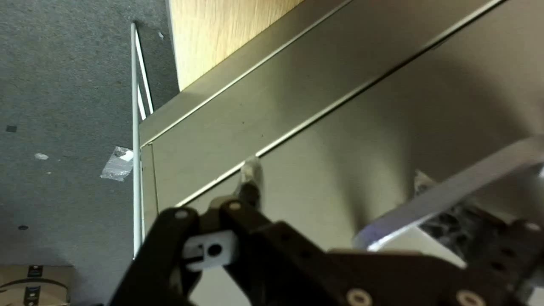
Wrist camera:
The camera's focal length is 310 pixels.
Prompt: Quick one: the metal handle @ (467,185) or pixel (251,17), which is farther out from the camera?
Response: Pixel (251,17)

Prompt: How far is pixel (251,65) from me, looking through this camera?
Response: Roughly 9.8 inches

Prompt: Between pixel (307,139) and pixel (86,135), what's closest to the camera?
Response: Pixel (307,139)

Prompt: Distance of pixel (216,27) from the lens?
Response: Roughly 9.9 inches

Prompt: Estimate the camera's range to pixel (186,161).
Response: Roughly 9.3 inches

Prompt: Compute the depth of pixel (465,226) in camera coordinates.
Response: Roughly 3.9 inches

